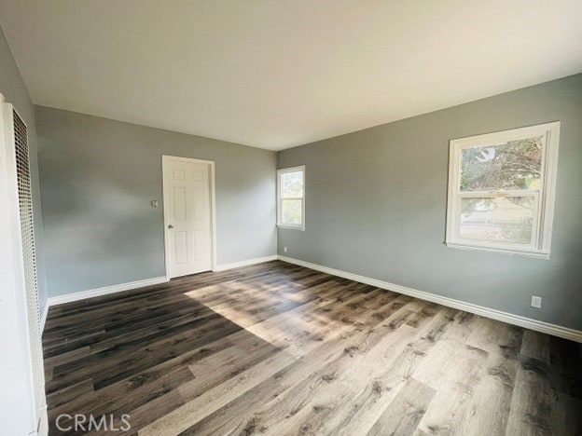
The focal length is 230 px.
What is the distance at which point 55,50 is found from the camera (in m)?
1.79

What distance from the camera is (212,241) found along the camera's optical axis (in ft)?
14.3

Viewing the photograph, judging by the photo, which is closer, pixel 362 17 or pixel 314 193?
pixel 362 17

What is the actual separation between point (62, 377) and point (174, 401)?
958 millimetres

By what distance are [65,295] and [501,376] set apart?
183 inches

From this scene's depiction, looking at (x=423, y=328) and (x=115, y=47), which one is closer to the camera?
(x=115, y=47)

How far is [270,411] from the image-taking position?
146 centimetres

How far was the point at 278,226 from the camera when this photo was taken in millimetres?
5293

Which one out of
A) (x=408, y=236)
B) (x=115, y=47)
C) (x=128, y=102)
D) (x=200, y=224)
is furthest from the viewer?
(x=200, y=224)

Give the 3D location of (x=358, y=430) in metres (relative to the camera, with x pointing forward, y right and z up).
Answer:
(1.34, 0.39, -1.23)

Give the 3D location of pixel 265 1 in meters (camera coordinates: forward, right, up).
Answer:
(1.37, -0.15, 1.28)

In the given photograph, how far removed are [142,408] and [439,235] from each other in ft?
11.1

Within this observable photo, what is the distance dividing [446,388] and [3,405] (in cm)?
243

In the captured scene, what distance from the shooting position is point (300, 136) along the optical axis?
4098 millimetres

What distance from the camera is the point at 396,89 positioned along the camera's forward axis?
2.43 m

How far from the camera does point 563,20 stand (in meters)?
1.52

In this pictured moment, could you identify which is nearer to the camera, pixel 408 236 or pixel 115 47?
pixel 115 47

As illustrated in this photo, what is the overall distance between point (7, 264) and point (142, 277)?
2.90 metres

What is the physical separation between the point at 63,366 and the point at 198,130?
324cm

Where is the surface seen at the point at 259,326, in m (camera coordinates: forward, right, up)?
(2.46, -0.33, -1.15)

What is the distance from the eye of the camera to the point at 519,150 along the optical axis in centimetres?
245

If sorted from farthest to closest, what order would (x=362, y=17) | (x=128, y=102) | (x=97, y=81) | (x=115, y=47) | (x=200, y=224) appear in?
(x=200, y=224) > (x=128, y=102) > (x=97, y=81) > (x=115, y=47) > (x=362, y=17)

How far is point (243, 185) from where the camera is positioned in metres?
4.69
